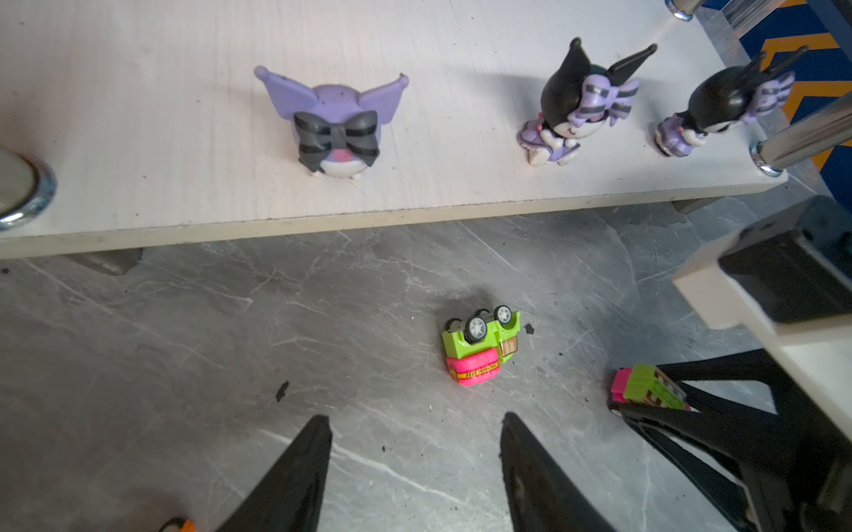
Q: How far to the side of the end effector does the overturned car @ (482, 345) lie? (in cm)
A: right by 4.2 cm
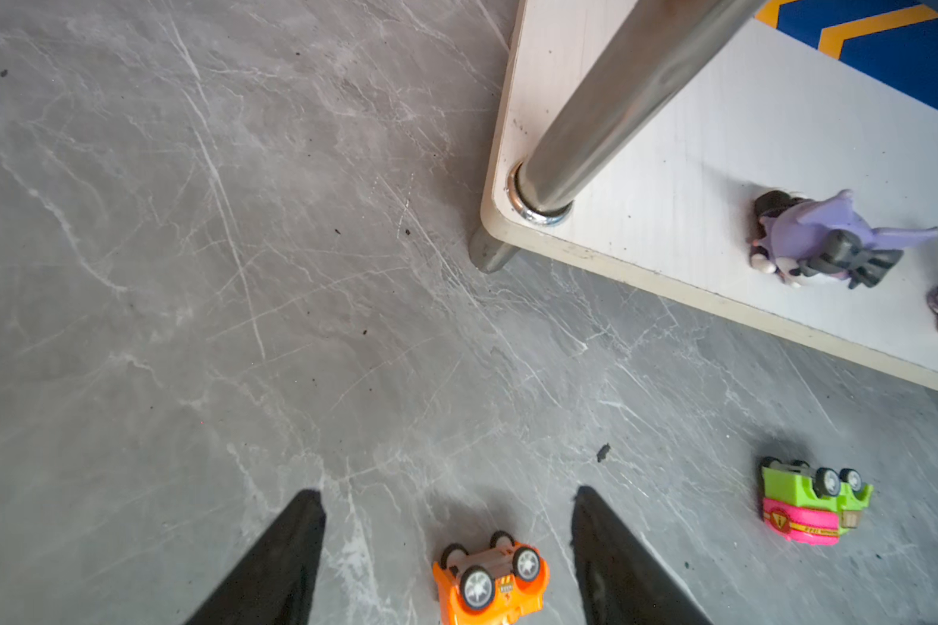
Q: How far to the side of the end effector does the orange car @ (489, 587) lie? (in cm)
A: right by 1.7 cm
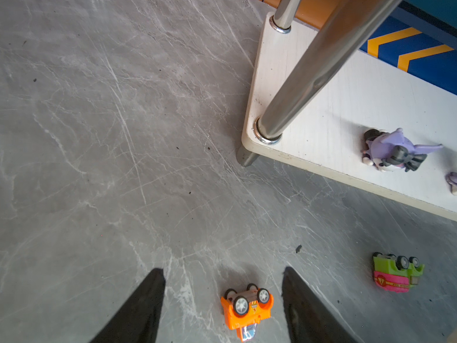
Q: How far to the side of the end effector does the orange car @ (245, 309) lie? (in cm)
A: right by 2.1 cm
